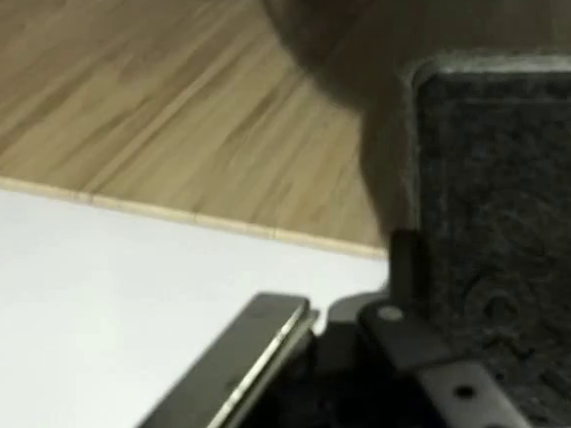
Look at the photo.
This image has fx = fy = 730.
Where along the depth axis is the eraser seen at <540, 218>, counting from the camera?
Approx. 14.1 centimetres.
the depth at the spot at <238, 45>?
Approx. 84.9 centimetres.
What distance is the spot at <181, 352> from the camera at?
Approx. 48.0 centimetres.
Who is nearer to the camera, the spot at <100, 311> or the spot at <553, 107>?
The spot at <553, 107>.
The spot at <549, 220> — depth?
Approx. 14.1 centimetres.
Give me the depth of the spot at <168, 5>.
Approx. 95.0 centimetres.
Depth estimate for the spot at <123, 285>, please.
Approx. 52.7 centimetres.
